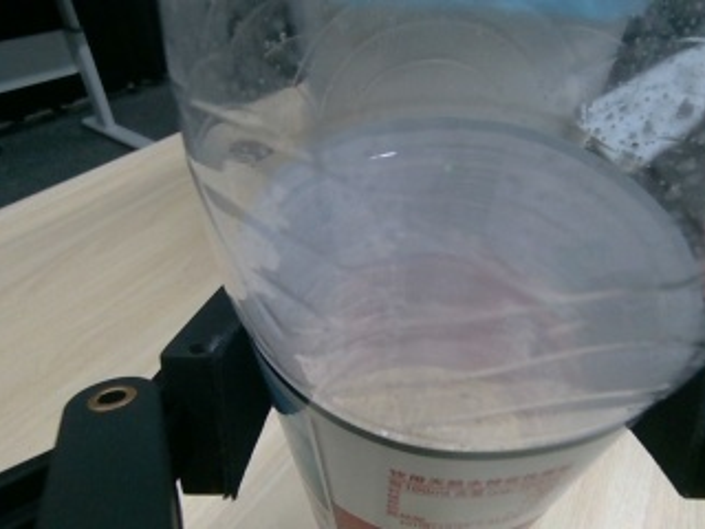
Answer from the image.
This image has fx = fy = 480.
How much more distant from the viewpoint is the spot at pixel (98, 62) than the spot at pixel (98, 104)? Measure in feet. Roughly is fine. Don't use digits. One foot.
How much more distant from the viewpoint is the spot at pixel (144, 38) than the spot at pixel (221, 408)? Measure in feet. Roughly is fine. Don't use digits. Eight feet.
